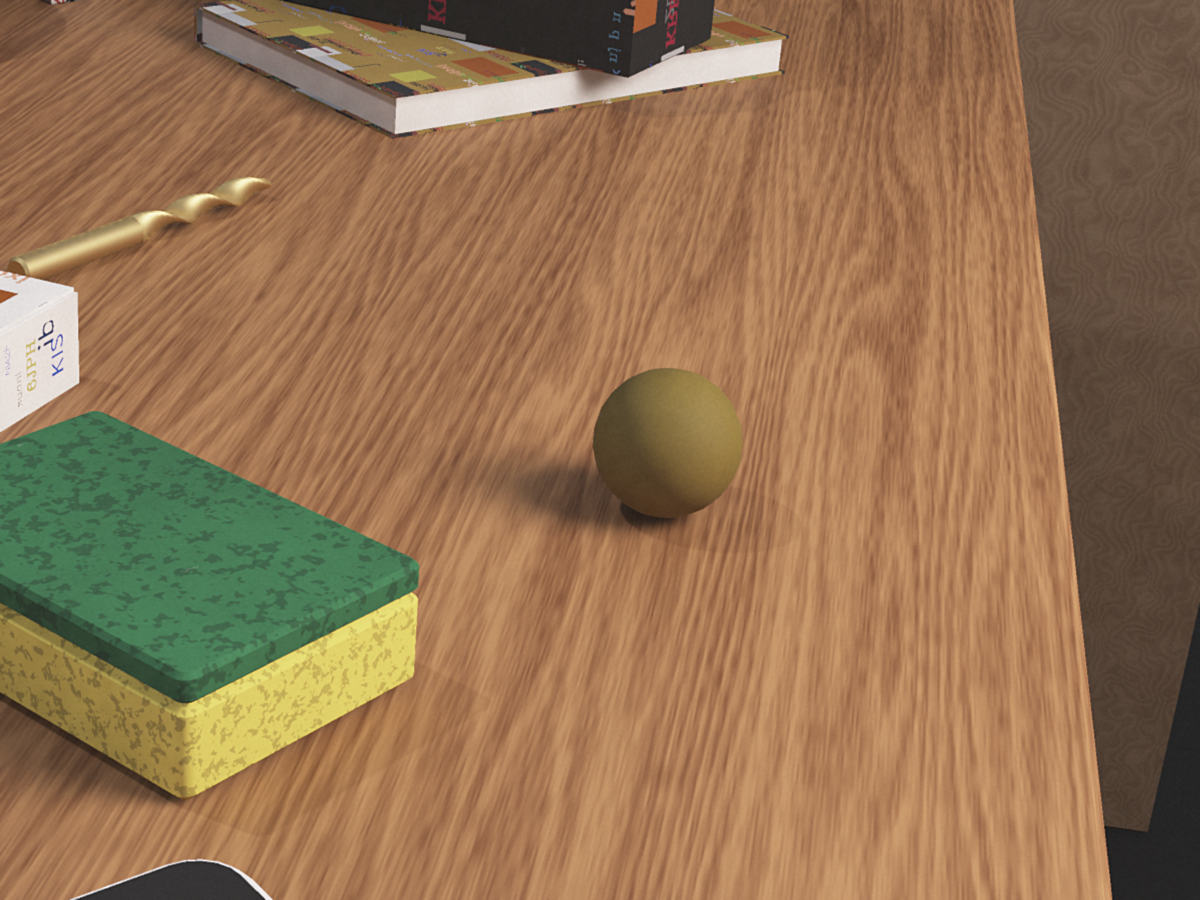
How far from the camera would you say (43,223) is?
61.0cm

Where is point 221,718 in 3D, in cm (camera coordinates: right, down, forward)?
(-6.3, 4.5, 36.9)

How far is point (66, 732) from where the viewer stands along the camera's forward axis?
15.23 inches

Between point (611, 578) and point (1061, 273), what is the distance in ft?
4.52

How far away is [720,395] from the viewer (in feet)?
1.54

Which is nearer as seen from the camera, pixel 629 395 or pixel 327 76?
pixel 629 395

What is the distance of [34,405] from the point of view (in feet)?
1.65

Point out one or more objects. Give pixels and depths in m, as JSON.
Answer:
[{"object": "ball", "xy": [667, 442], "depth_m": 0.461}]

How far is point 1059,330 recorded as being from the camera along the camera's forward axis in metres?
1.79

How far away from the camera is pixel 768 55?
80.4cm

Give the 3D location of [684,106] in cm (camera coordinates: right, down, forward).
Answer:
(2.9, -11.8, 76.3)

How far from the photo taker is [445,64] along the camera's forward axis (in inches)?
28.89

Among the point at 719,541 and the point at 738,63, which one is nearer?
the point at 719,541

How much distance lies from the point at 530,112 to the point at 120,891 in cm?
44.4

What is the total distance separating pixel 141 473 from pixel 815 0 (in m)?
0.56

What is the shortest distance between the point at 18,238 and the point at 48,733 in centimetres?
24.5

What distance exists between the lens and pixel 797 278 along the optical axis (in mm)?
620

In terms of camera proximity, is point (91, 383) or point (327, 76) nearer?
point (91, 383)
